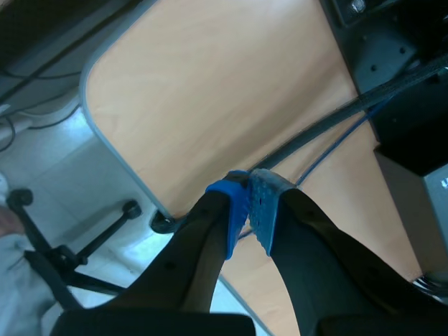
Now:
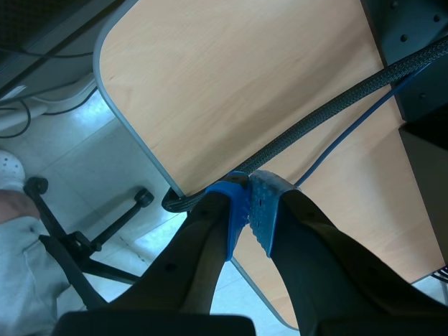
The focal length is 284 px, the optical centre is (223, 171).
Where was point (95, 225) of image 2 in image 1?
[83, 238]
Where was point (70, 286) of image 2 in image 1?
[56, 303]
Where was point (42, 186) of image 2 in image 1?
[26, 198]
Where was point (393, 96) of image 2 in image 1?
[367, 120]
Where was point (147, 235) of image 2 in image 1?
[136, 246]
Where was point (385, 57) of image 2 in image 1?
[358, 85]
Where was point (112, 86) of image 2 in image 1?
[98, 114]
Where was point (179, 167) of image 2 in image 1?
[166, 190]
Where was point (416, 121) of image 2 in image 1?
[388, 142]
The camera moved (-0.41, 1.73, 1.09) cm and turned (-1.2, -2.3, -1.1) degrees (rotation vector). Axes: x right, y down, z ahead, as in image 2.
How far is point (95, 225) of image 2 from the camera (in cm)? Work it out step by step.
In image 1: (83, 238)
Lens distortion: small
Without the rotation = (83, 238) rotated by (1.2, 2.3, 1.1) degrees = (96, 228)
Parallax in y = 228 − 225 = 3 px, too small to triangulate
Depth ≈ 118.0 cm
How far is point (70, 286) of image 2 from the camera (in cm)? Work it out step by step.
In image 1: (56, 303)
Lens distortion: small
Without the rotation = (56, 303) rotated by (1.2, 2.3, 1.1) degrees = (70, 290)
Parallax in y = 290 − 286 = 4 px, too small to triangulate
Depth ≈ 64.2 cm
